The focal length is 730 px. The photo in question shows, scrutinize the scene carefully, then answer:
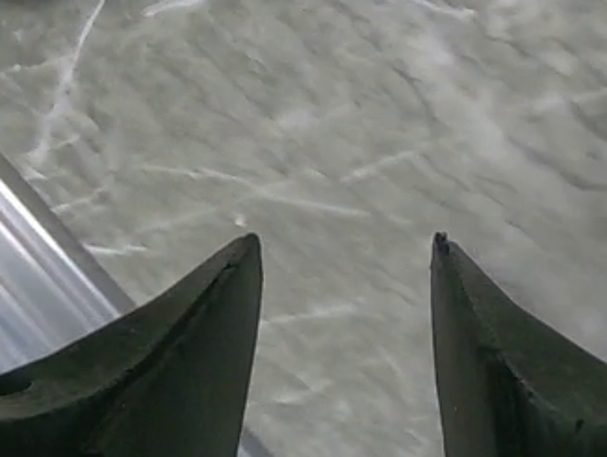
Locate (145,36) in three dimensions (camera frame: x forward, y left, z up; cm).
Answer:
(27.0, 5.8, 7.1)

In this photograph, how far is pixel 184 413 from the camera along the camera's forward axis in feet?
0.314

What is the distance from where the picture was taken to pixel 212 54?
26.1 cm

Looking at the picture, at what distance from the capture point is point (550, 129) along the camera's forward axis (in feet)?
0.727

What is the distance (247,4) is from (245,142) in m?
0.050

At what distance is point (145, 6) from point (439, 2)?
0.109 meters

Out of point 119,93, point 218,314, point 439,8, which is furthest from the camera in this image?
point 119,93

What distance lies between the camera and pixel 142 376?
8.2 cm

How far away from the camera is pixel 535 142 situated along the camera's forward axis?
225 millimetres

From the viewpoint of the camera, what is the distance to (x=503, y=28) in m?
0.215

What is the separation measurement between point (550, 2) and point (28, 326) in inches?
10.95

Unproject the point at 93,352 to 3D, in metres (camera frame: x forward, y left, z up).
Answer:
(0.091, 0.025, -0.015)

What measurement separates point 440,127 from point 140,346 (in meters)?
0.165

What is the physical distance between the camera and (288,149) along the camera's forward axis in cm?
26.4

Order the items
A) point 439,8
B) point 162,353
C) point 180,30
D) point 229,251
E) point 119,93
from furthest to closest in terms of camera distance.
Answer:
point 119,93
point 180,30
point 439,8
point 229,251
point 162,353

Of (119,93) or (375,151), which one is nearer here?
(375,151)

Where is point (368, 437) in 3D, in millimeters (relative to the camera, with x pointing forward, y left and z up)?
(305, -27, -85)

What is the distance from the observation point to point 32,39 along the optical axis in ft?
0.959

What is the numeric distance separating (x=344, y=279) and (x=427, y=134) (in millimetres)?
68

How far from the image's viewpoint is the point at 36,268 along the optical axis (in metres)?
0.343

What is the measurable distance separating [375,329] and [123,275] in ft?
0.376

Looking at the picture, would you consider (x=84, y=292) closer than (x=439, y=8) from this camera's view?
No
